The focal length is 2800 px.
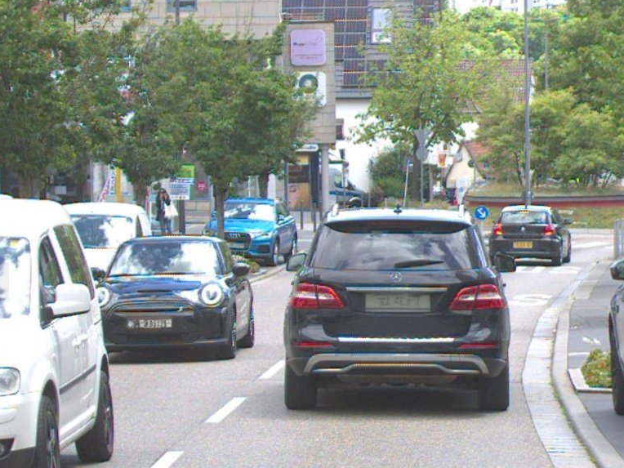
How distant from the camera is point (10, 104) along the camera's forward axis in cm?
3725

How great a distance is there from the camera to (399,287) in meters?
22.7

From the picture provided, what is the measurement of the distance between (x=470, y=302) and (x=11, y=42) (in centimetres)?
1584

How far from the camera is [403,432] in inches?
842

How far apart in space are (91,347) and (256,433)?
4.17m

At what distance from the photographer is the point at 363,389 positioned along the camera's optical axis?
23.6m

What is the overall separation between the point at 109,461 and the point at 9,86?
19.1 metres

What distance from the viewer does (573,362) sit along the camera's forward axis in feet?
102

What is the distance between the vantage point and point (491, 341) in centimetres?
2265

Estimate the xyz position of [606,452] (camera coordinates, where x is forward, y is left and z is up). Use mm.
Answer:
(19933, -2107, -1546)

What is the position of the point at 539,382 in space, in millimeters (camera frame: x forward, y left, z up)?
(27678, -2254, -1461)

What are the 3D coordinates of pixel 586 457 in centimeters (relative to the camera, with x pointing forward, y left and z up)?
(1958, -193, -156)

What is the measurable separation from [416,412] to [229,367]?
6.58 m

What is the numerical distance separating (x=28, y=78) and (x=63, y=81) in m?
0.89

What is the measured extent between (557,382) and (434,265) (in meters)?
5.21

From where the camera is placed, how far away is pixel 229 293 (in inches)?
1261

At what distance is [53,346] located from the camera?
16512mm

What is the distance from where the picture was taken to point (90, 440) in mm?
17039
